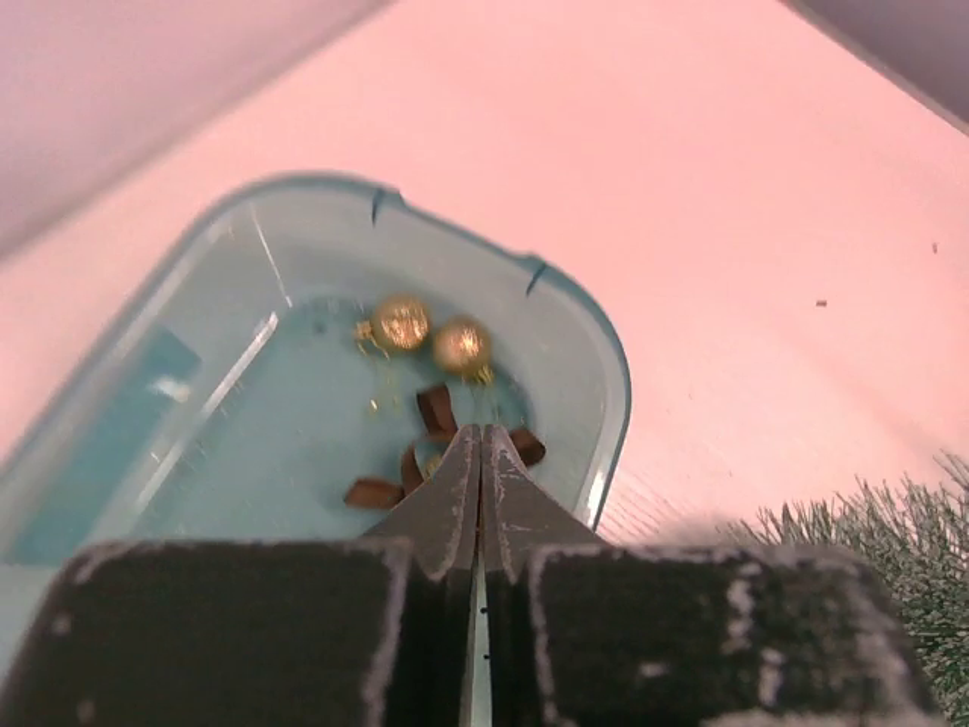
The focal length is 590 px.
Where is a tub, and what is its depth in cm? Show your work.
Pixel: (612, 397)
Edges: (13, 449), (605, 313)
Span in the image = √((605 - 13)² + (449 - 313)²) = 607 px
Actual span ≈ 29.2 cm
Depth = focal length · actual span / span in the image = 590 · 29.2 / 607 = 28.4 cm
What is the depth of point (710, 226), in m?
0.47
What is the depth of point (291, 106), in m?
0.44
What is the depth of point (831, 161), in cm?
51.2
